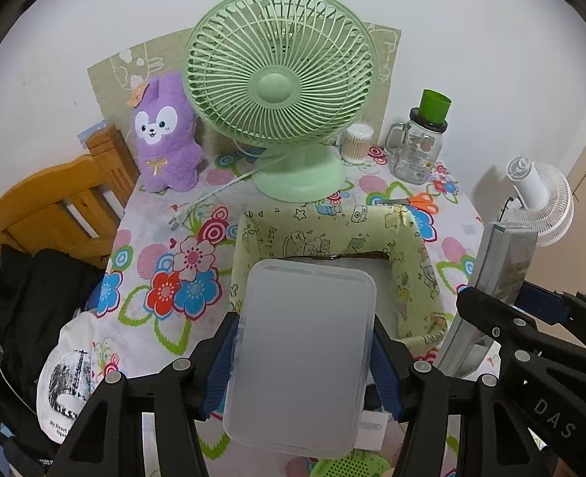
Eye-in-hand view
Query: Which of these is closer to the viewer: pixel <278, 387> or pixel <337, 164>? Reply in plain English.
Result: Pixel <278, 387>, by the look of it.
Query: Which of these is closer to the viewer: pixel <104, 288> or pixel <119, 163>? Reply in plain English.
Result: Pixel <104, 288>, by the look of it.
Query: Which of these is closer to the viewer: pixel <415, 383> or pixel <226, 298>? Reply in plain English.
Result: Pixel <415, 383>, by the look of it.
